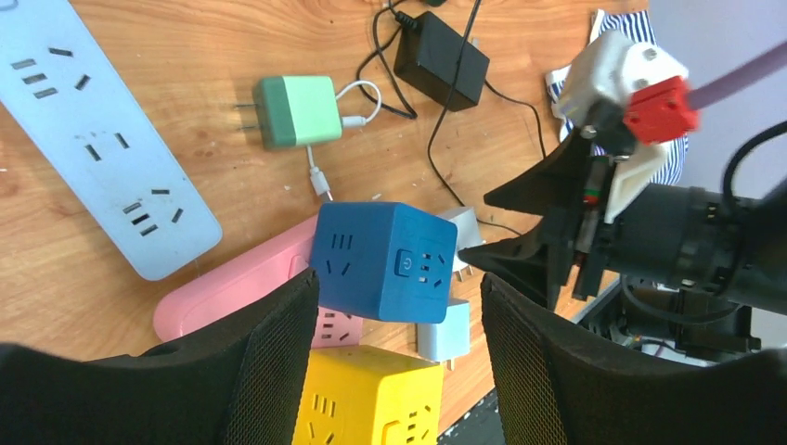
From the camera's view, would pushing the green charger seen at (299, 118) on its right side make it slide toward the black adapter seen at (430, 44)? no
Fill the blank with right or left so the sentence is correct for the camera view: 'The gripper is not to the ___ of the green charger.' left
Viewing this photo on a small screen that starts at the top and scrolls down, which of the green charger or the black adapter comes into view first? the black adapter
If this photo were rotated 180 degrees, which would then sit nearer the top edge, the plug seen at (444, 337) or the green charger? the plug
